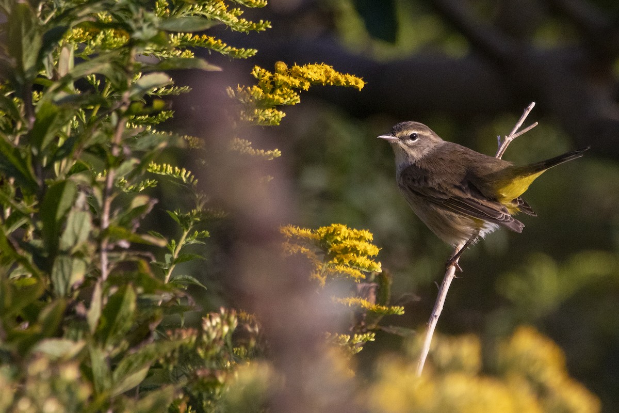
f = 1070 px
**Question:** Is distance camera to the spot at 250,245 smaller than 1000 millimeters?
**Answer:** yes

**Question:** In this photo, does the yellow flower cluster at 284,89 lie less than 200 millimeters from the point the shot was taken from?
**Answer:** no

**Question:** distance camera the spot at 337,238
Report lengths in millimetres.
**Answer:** 515

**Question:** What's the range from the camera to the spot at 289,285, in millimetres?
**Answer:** 463

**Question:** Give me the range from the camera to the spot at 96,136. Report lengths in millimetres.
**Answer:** 462

